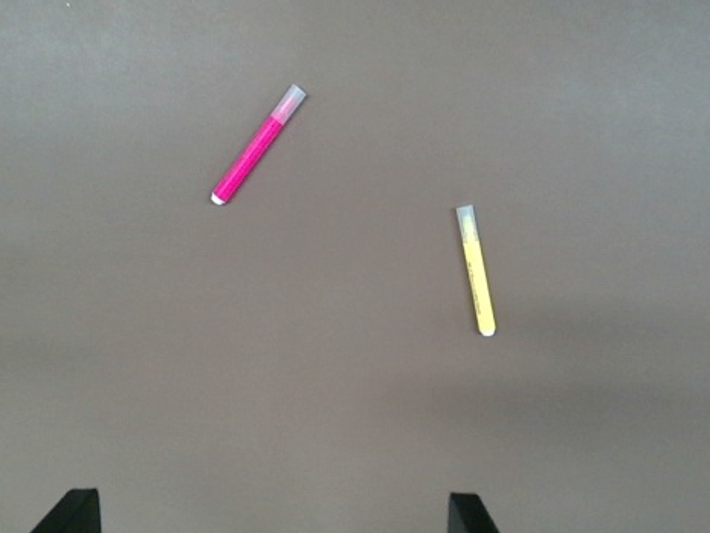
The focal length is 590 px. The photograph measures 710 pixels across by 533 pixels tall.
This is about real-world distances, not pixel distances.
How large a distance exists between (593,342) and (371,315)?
9.02 inches

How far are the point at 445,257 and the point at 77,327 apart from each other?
38.6 centimetres

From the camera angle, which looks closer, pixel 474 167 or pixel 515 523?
pixel 474 167

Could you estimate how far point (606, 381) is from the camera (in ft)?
2.051

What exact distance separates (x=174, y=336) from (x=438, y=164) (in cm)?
31.8

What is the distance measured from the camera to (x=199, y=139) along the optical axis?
0.564 metres

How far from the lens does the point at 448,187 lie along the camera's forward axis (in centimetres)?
58.0

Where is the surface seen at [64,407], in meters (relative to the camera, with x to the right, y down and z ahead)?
(-0.314, 0.152, 0.614)

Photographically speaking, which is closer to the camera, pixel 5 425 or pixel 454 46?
pixel 454 46

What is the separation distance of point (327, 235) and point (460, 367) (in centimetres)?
19.5

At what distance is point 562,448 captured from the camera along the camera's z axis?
639mm

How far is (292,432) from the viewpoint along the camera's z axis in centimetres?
62.8

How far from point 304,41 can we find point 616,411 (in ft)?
1.608

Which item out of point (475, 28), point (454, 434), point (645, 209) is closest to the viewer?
point (475, 28)

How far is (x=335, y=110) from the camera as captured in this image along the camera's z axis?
563 mm

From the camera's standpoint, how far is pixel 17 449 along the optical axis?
2.045 feet

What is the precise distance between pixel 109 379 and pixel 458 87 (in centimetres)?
46.1

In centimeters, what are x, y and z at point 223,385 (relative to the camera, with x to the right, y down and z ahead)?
(-13.9, 12.6, 61.5)

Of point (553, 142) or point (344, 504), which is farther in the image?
point (344, 504)

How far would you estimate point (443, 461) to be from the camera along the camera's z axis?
0.639 m

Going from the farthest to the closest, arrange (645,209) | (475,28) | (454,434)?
(454,434), (645,209), (475,28)

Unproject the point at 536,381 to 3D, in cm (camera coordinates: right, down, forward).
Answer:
(18.9, 12.0, 62.3)

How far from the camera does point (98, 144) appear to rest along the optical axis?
56.2 centimetres
